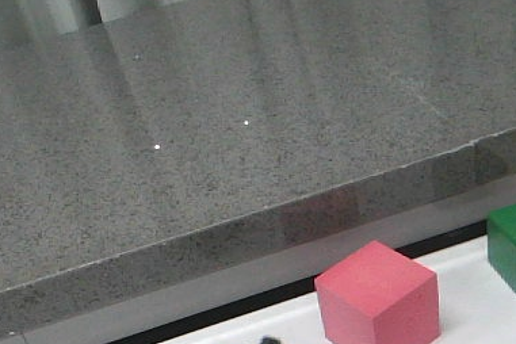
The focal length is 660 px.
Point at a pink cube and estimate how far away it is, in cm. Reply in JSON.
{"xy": [377, 295], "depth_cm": 44.8}
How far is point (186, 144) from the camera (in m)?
0.611
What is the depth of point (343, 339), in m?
0.484
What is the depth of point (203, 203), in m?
0.518
